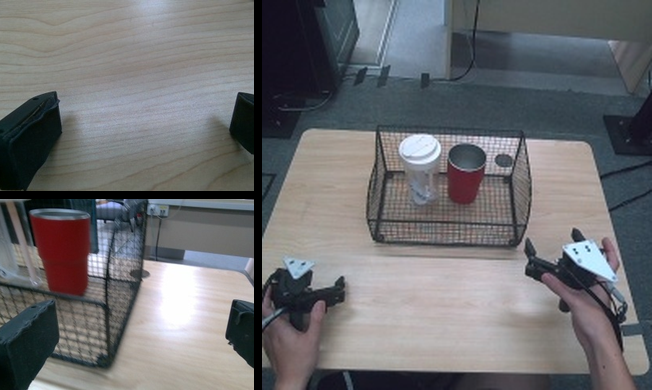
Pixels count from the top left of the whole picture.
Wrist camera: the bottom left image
Quick one: depth of the point at 229,350 (cm)?
Answer: 23cm or so.
Depth reading at the red tumbler near 64,250 (cm)?
Answer: Estimated at 25cm.
What depth does the camera see the point at 226,286 at (cm)?
Answer: Roughly 37cm.
